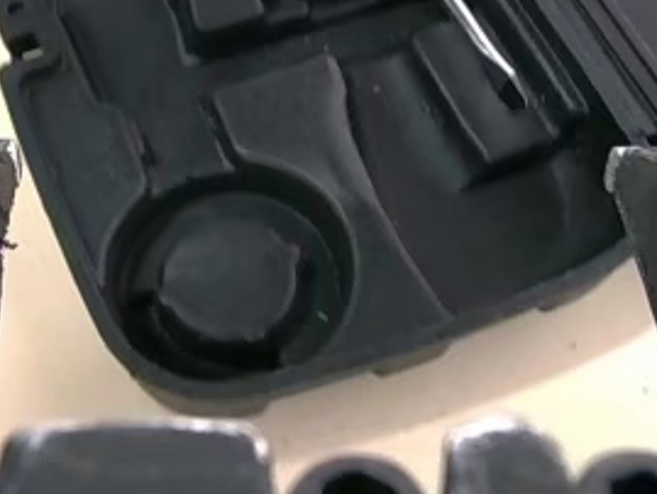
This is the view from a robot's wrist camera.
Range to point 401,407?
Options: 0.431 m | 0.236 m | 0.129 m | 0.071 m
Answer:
0.236 m
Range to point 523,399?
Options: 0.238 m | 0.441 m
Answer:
0.238 m
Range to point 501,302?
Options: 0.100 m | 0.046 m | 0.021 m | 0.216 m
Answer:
0.216 m
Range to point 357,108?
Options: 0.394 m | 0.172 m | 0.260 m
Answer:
0.260 m
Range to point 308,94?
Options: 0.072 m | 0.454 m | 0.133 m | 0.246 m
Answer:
0.246 m
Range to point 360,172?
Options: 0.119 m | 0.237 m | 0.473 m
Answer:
0.237 m
